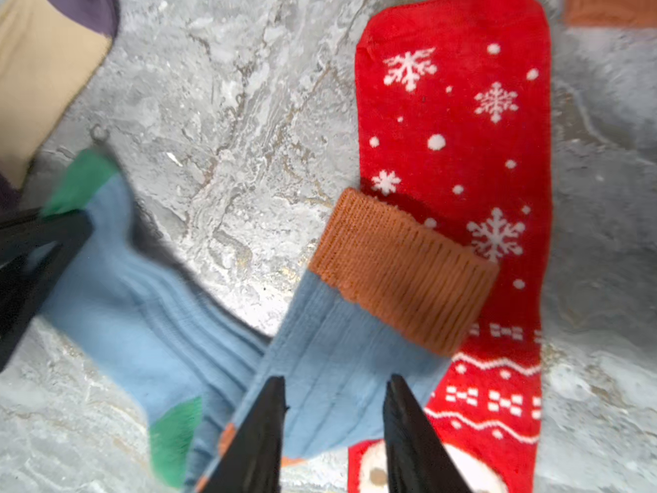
Teleop here — fingers closer to the red sock at 452,148 or the cream sock at 16,71?
Options: the cream sock | the red sock
Answer: the red sock
